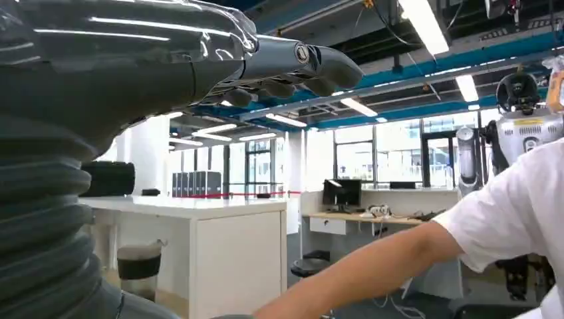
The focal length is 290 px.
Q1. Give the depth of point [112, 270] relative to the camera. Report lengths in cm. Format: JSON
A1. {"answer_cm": 93.7}

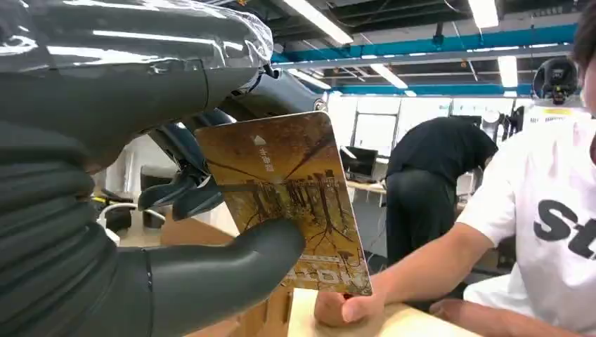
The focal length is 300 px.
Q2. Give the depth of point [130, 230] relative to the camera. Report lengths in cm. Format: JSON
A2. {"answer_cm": 65.8}

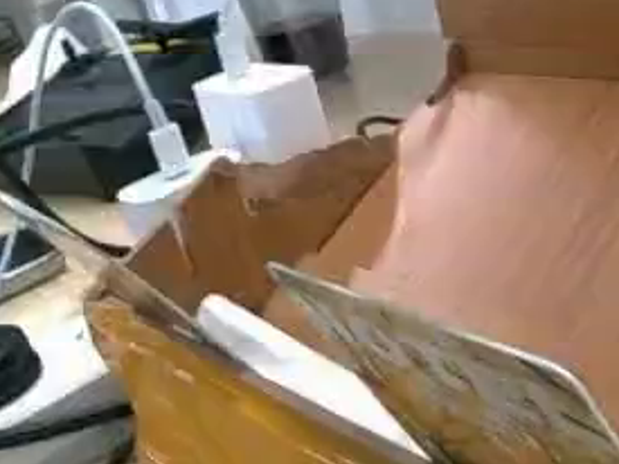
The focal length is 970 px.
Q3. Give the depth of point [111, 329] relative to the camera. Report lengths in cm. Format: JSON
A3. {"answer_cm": 25.0}

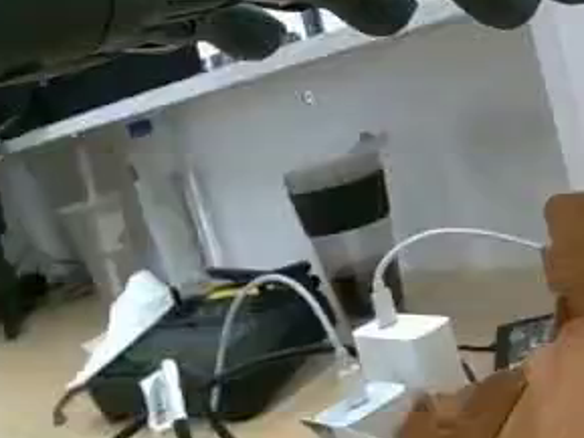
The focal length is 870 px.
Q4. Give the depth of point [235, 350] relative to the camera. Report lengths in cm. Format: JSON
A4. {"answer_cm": 68.3}

